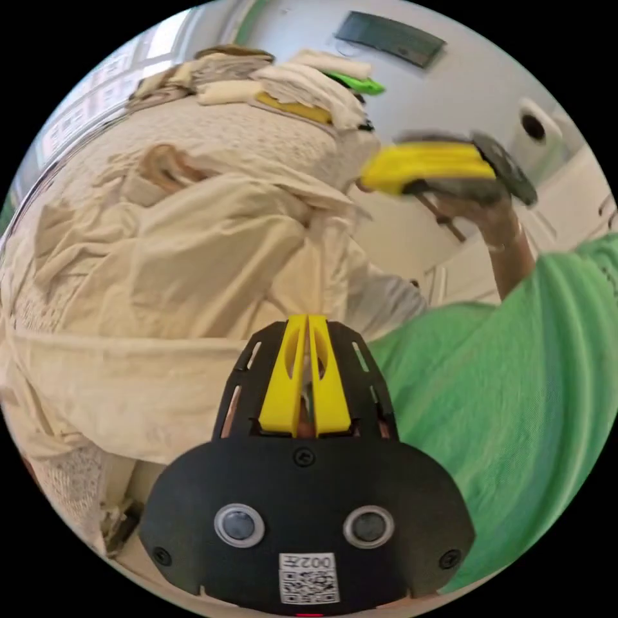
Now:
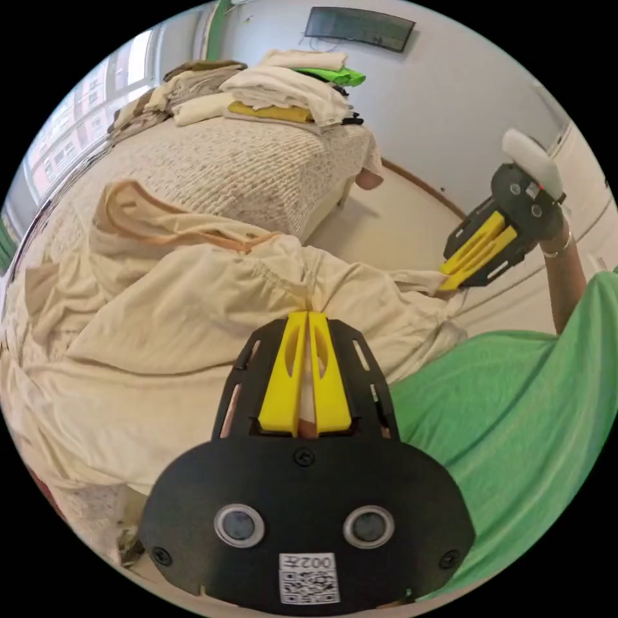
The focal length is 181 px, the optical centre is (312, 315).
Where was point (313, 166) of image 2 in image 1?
[325, 164]
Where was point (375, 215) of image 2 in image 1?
[370, 217]
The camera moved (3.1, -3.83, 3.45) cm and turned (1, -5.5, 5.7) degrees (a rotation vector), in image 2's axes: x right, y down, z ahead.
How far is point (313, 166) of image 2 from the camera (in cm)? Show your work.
Same point in image 1: (325, 164)
Lens distortion: too large to triangulate
Depth by eye ≈ 37.4 cm
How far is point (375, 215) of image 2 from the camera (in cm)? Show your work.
Same point in image 1: (370, 217)
Lens distortion: too large to triangulate
Depth by eye ≈ 111.5 cm
